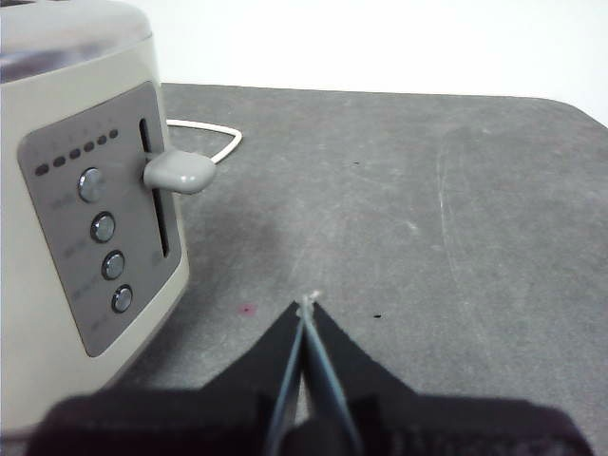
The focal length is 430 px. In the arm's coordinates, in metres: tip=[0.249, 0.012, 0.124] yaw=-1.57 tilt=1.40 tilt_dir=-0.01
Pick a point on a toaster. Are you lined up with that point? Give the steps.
Toaster: at (96, 258)
Going straight down, the gripper lands: below the picture
Error right in the picture ≈ -0.091 m
Error up in the picture ≈ 0.050 m
Picture right, in the arm's axes = (cos(yaw), sin(yaw)) = (cos(-1.57), sin(-1.57)) = (0.001, -1.000)
Picture up, in the arm's axes = (-sin(yaw), cos(yaw)) = (1.000, 0.001)
Move = error right × picture right + error up × picture up = -0.091 × (0.001, -1.000) + 0.050 × (1.000, 0.001) = (0.050, 0.091) m
Target = tip + move = (0.249, 0.012) + (0.050, 0.091) = (0.299, 0.103) m
Distance to move = √(0.050² + 0.091²) = 0.104 m
Lined up (within 0.02 m)? 0.104 ≥ 0.02, so no
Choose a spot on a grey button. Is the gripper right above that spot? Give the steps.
Grey button: at (123, 294)
Going straight down, the gripper lands: below the picture
Error right in the picture ≈ -0.088 m
Error up in the picture ≈ 0.060 m
Picture right, in the arm's axes = (cos(yaw), sin(yaw)) = (cos(-1.57), sin(-1.57)) = (0.001, -1.000)
Picture up, in the arm's axes = (-sin(yaw), cos(yaw)) = (1.000, 0.001)
Move = error right × picture right + error up × picture up = -0.088 × (0.001, -1.000) + 0.060 × (1.000, 0.001) = (0.060, 0.088) m
Target = tip + move = (0.249, 0.012) + (0.060, 0.088) = (0.309, 0.100) m
Distance to move = √(0.060² + 0.088²) = 0.107 m
Lined up (within 0.02 m)? 0.107 ≥ 0.02, so no
